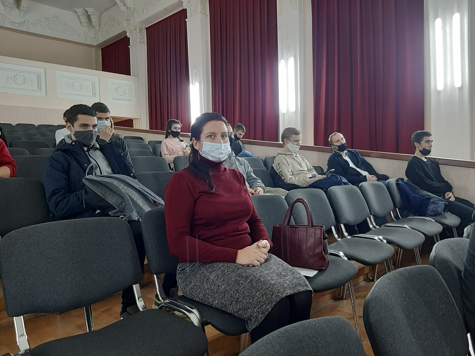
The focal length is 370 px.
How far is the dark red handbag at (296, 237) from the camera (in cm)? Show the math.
Edge pixels: (299, 198), (299, 267)
Physical span ≈ 38.1 cm
Span in pixels = 267 − 198 = 69 px
Distance from the camera = focal length × physical span ÷ span in pixels = 370 × 38.1 ÷ 69 = 204.3 cm
